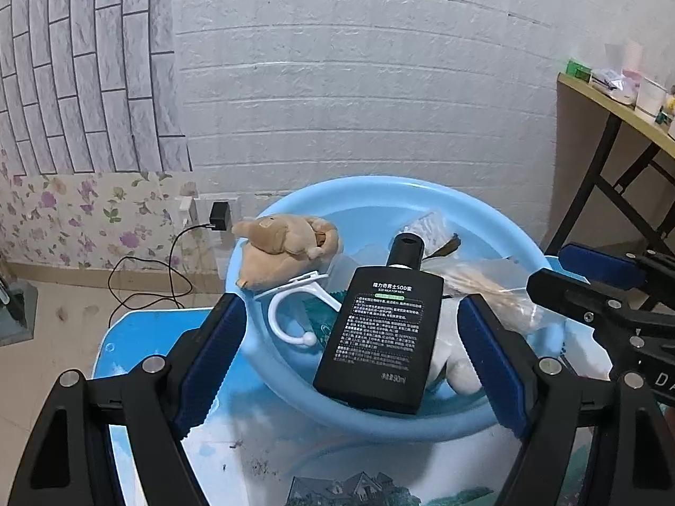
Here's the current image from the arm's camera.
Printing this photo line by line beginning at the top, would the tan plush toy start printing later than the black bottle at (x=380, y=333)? no
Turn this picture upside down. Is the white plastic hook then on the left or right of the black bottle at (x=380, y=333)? right
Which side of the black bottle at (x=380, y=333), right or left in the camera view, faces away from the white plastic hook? right
